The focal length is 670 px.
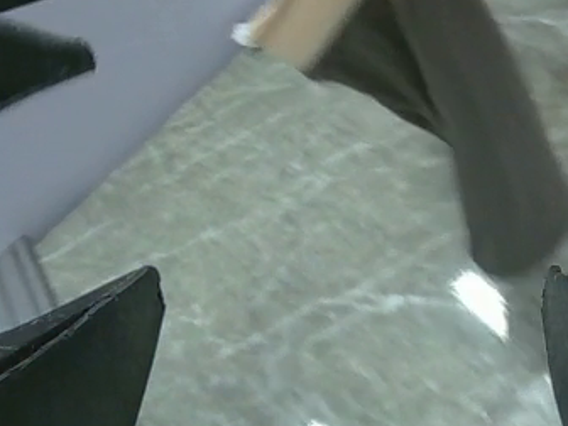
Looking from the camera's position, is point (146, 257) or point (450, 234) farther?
point (146, 257)

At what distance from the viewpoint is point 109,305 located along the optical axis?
12.7 centimetres

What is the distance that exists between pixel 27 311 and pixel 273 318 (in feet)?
1.031

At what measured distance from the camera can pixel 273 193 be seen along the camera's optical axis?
2.173 feet

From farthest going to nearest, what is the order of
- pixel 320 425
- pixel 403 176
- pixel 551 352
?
pixel 403 176 → pixel 320 425 → pixel 551 352

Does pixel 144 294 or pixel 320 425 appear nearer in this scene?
pixel 144 294

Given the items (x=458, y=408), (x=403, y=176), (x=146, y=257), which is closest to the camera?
(x=458, y=408)

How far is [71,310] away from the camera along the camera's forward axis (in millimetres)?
123

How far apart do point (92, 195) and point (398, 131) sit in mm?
383

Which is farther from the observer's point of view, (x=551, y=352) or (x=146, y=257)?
(x=146, y=257)

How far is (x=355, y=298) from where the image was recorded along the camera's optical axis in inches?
21.91

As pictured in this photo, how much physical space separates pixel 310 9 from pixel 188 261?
41.3 centimetres

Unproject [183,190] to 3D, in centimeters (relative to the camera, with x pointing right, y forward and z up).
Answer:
(-10.6, 73.2, 2.5)

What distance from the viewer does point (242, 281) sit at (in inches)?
24.75

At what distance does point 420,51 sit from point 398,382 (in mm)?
292

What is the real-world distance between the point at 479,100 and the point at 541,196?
0.072m

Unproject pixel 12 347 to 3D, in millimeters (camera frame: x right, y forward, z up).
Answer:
(-40, 104, -20)

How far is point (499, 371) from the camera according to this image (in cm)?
46.4

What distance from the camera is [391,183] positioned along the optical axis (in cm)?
59.4

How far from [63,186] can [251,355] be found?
357 millimetres

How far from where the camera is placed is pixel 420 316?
51.8 cm

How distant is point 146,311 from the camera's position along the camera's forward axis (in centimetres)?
14.6

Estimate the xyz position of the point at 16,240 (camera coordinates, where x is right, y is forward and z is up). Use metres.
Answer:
(-0.313, 0.827, -0.033)
